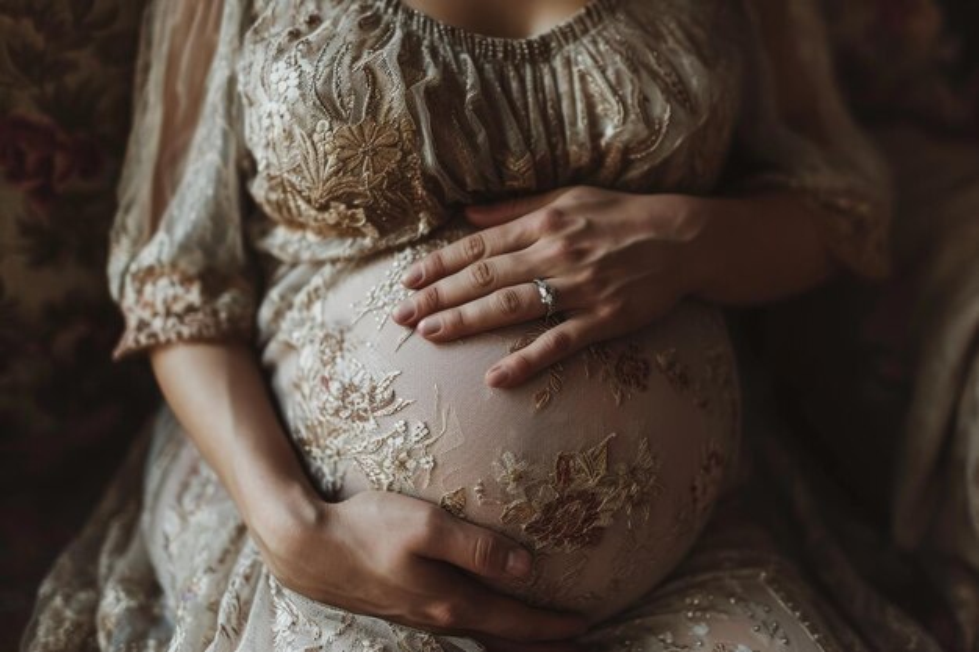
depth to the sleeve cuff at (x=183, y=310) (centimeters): 130.7
